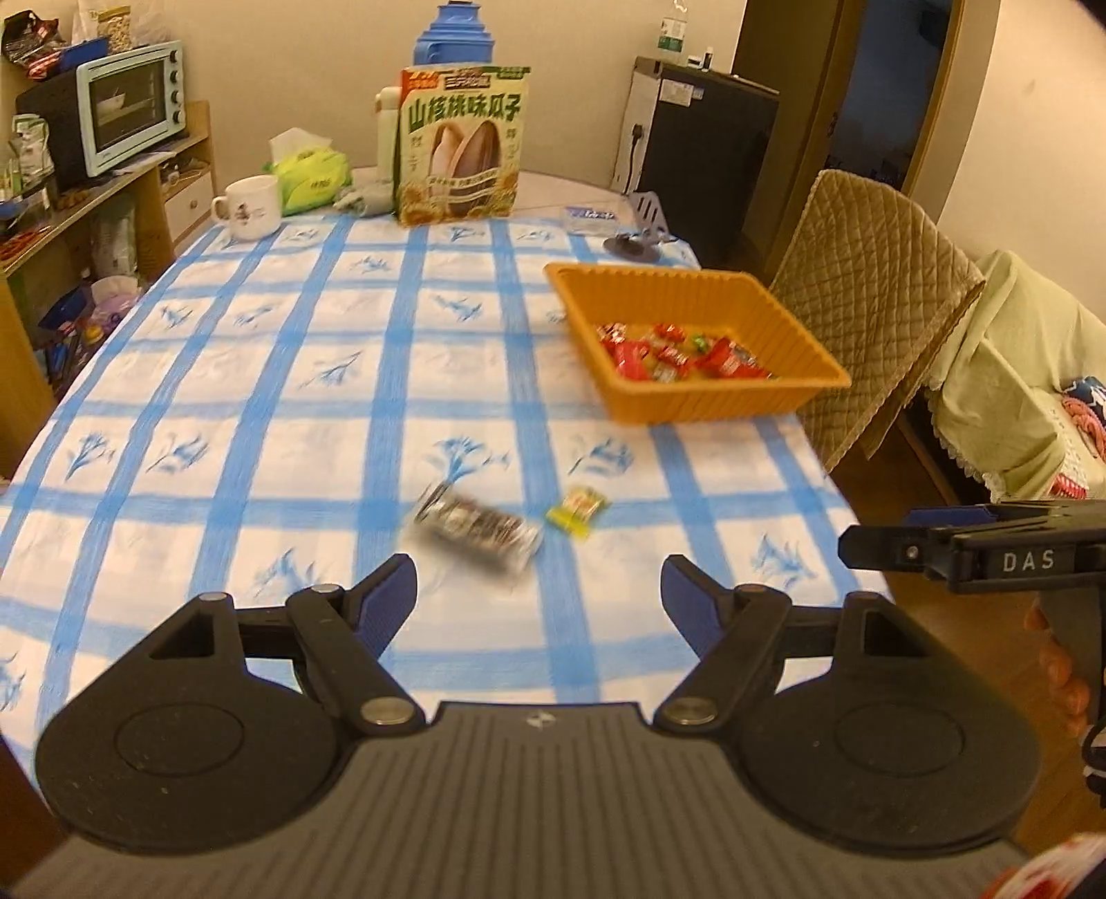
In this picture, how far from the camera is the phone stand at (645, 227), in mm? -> 702 mm
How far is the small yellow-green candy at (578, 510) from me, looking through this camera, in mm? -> 372 mm
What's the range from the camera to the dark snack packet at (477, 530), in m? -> 0.333 m
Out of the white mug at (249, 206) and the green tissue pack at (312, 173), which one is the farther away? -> the green tissue pack
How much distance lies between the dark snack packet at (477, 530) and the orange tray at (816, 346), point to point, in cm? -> 41.2 cm
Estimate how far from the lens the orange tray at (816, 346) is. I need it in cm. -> 49.8 cm
